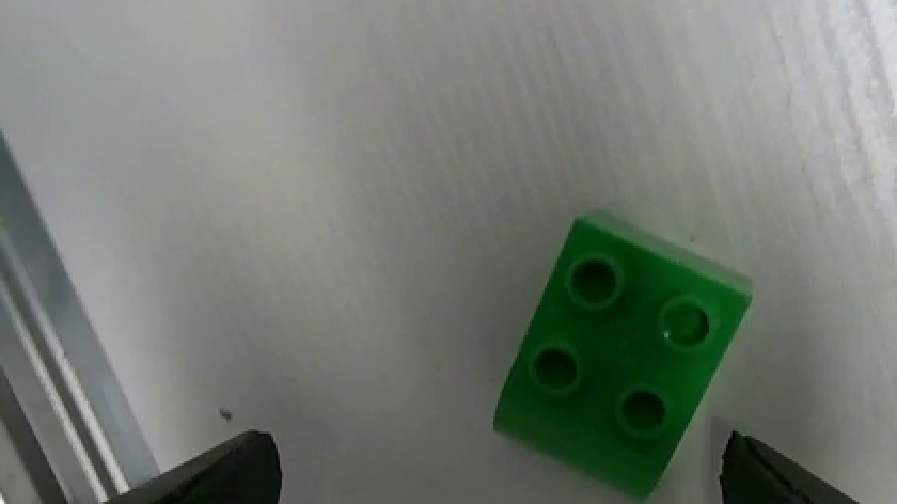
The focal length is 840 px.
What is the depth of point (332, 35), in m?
0.158
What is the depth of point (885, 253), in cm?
14.4
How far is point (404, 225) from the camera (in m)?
0.164
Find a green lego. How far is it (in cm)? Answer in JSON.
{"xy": [635, 323], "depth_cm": 13.8}
